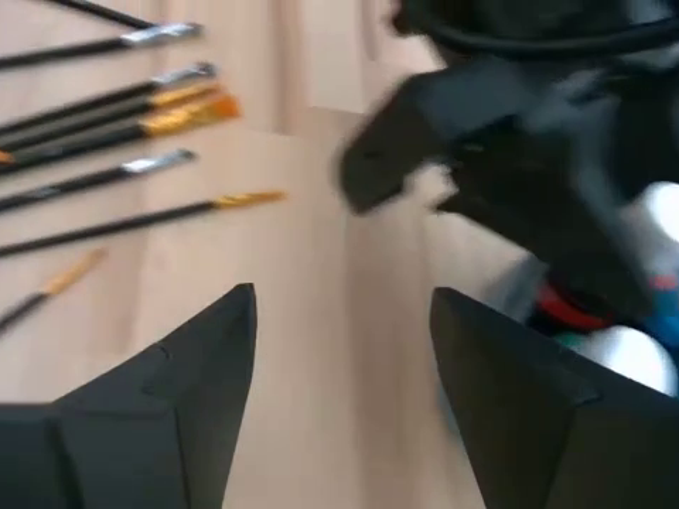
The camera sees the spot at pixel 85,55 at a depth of 10.3 inches.
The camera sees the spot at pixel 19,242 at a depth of 8.3 inches.
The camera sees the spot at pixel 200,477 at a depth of 2.6 inches.
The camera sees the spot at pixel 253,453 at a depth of 8.2 inches.
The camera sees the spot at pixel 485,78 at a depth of 4.4 inches.
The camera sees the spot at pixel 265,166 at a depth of 10.6 inches.
